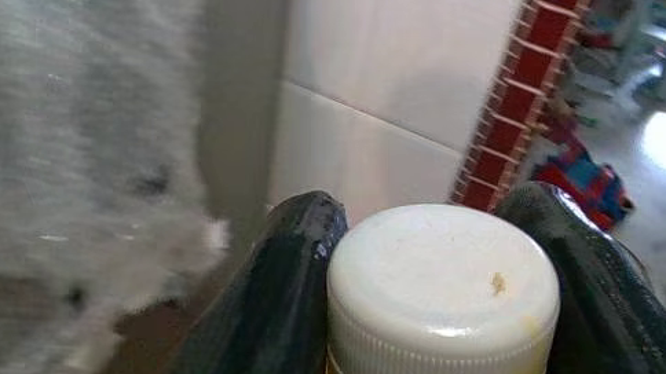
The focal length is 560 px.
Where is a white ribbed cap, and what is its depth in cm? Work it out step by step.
Position in the image: (442, 293)
Edge pixels: (330, 317), (556, 317)
Size in the image = 556 - 330 = 226 px
Physical size: about 2.6 cm
Depth = focal length * physical size / size in the image = 560 * 2.6 / 226 = 6.4 cm
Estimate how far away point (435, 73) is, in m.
0.732
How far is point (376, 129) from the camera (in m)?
0.801
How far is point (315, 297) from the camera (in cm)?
6.6
